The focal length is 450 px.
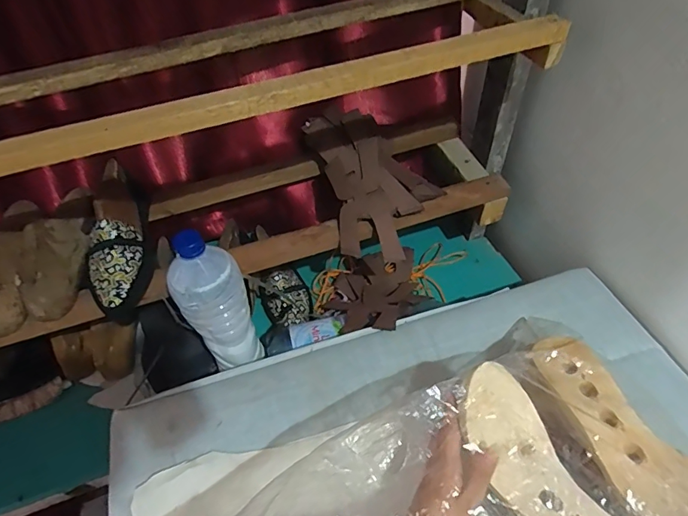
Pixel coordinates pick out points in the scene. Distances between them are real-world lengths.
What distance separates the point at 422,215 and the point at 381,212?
0.069m

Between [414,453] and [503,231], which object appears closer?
[414,453]

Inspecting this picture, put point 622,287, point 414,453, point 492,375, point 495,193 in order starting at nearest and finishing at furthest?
point 414,453 < point 492,375 < point 622,287 < point 495,193

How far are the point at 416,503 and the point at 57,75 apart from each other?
0.575 m

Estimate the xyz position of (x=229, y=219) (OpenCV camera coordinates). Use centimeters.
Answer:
(-22.2, -7.5, 86.5)

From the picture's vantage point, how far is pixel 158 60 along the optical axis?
533mm

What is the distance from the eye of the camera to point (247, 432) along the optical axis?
0.517 metres

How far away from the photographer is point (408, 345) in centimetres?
58.7

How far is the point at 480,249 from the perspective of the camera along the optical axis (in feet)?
2.883

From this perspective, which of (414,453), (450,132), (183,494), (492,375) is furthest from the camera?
(450,132)

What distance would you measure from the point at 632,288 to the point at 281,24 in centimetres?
59.2

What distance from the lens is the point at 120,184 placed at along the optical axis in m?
0.635

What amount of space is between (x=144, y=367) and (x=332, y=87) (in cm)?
53.0

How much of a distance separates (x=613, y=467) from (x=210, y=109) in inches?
18.88

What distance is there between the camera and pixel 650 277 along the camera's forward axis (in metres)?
0.592

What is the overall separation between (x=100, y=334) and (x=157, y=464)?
0.986 feet

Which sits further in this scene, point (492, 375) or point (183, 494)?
point (183, 494)

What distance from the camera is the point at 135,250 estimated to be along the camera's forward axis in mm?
584

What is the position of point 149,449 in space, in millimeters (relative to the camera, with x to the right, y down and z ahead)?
(-223, 219, 510)

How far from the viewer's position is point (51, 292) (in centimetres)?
54.8

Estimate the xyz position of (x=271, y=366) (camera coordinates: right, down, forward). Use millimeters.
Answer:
(-95, 141, 580)

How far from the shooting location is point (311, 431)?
520 millimetres

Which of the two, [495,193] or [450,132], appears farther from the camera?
[450,132]
